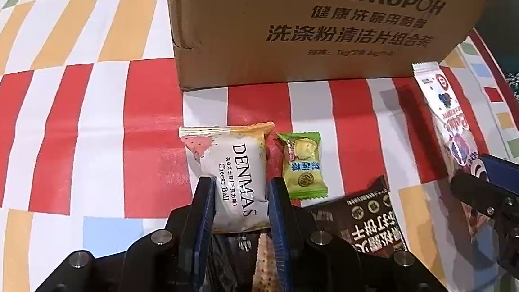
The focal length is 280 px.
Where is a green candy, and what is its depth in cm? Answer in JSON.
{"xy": [302, 166], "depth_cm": 15.6}
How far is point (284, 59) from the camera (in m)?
0.173
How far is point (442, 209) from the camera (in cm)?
16.1
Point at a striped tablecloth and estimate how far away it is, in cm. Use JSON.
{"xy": [19, 102], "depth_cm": 17.0}
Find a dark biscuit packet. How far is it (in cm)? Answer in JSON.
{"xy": [370, 220], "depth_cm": 13.9}
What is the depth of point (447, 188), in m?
0.171
